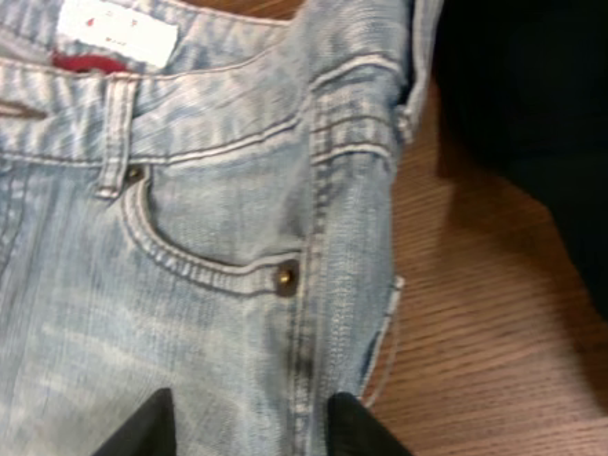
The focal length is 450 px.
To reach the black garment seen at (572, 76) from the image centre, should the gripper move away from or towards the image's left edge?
away from

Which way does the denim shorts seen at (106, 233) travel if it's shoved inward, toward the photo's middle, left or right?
right

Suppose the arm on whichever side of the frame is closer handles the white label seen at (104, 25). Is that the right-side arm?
no

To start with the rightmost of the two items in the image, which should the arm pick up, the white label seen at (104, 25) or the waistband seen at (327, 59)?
the waistband

